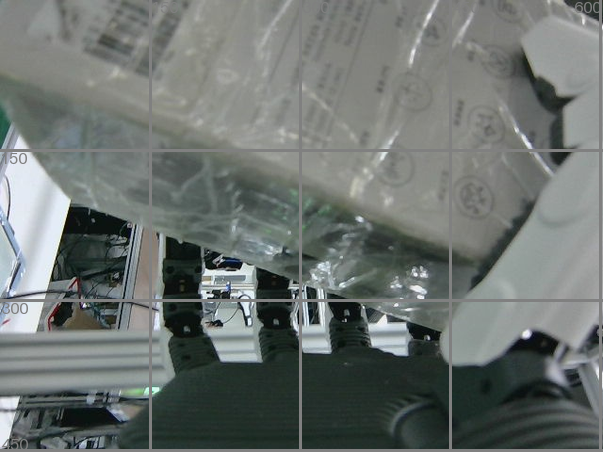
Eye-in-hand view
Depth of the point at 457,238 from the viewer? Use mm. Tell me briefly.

Roughly 105 mm from the viewpoint.

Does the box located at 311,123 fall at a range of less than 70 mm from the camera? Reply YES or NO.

NO.

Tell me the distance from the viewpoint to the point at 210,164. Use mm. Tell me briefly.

Maybe 106 mm.

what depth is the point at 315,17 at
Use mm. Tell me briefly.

About 112 mm.

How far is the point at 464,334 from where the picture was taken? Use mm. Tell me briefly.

About 81 mm from the camera.

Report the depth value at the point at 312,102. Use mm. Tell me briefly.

Roughly 106 mm.

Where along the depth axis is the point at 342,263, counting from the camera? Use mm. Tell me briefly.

Approximately 134 mm.

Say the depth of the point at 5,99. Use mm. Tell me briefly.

About 104 mm from the camera.

